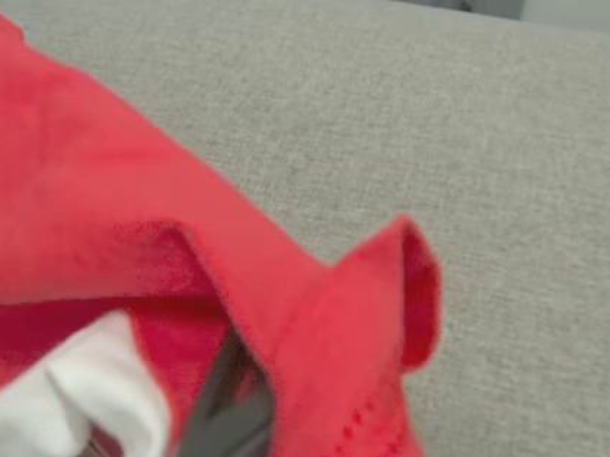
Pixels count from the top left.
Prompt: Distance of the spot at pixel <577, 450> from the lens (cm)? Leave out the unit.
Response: 17.2

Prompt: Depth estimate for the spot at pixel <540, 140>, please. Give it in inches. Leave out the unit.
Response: 9.9

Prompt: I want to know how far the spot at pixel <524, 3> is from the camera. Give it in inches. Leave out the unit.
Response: 23.2

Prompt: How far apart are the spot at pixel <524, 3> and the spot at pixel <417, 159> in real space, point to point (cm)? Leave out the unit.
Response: 40.5

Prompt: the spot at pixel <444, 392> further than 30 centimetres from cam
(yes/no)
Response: No.

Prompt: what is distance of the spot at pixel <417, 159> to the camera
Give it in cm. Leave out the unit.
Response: 24.5

